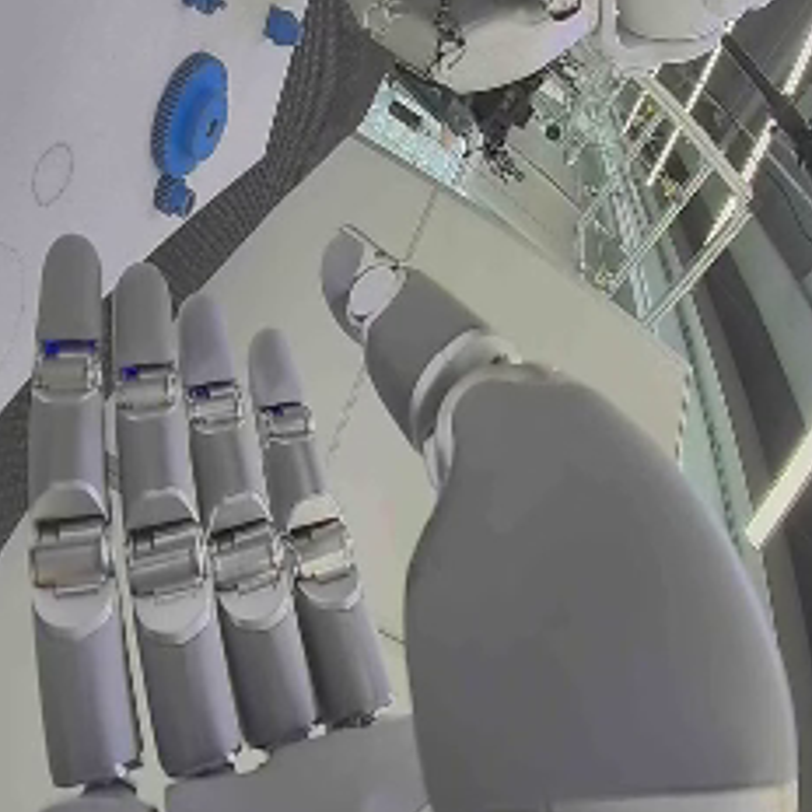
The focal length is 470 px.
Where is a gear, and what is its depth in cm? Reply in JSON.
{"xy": [190, 113], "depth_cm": 23.0}
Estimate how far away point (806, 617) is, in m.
1.770
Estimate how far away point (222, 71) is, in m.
0.240
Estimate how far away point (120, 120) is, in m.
0.192
